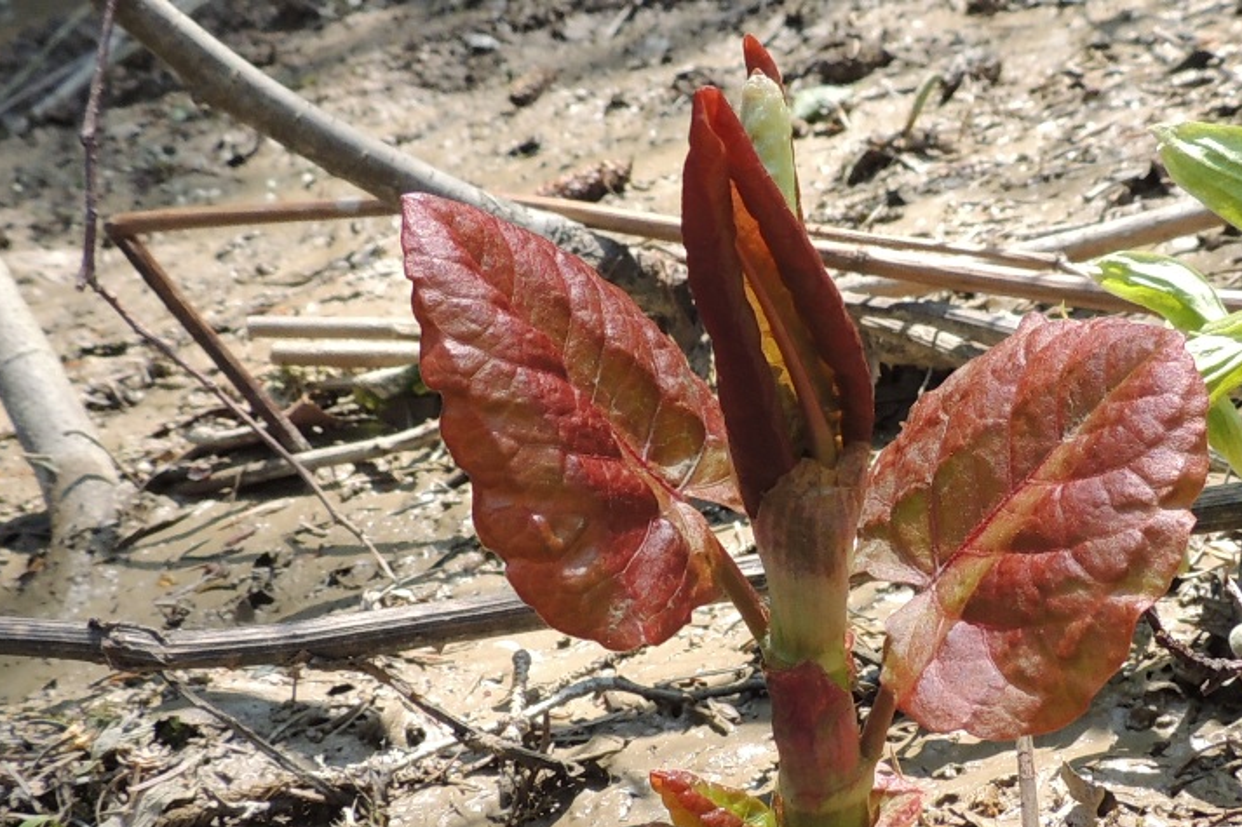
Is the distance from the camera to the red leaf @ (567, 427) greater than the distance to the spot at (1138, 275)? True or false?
False
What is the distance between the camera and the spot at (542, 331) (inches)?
The distance from the camera to the spot at (542, 331) is 11.3 inches.
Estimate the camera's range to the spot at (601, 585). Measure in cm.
In camera coordinates, the spot at (601, 585) has a depth of 28.7 centimetres.
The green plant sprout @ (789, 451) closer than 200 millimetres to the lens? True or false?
False
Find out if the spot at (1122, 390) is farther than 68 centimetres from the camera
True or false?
False
